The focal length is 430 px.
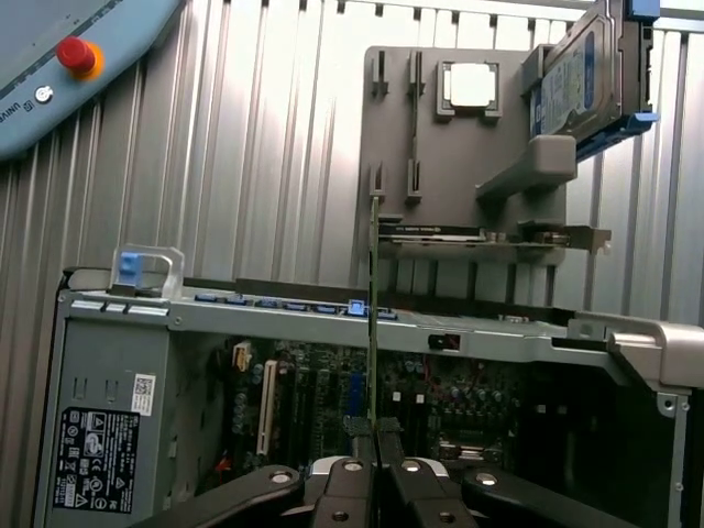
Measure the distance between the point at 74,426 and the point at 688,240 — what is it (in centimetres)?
56.1

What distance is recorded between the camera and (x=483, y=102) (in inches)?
16.66

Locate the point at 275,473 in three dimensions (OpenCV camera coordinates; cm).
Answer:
(-1.8, 4.8, 10.1)

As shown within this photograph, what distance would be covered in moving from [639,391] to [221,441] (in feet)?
1.13

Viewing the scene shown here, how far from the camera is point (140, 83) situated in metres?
0.44

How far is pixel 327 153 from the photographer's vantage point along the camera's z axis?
0.44 m

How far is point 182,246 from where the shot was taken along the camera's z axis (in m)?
0.43

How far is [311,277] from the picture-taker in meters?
0.43

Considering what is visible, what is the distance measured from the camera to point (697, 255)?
0.44m

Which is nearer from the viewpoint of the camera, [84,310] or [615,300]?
[84,310]

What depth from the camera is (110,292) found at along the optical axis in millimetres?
277

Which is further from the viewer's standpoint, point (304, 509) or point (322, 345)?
point (322, 345)

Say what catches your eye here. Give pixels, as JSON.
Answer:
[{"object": "ram", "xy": [373, 319]}]

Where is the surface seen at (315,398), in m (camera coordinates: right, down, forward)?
(-0.034, 0.124, 0.413)

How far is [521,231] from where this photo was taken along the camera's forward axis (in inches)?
16.75

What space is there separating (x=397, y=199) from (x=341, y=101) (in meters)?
0.12

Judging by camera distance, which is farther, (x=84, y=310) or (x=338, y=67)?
(x=338, y=67)

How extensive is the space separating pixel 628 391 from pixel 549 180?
168 mm
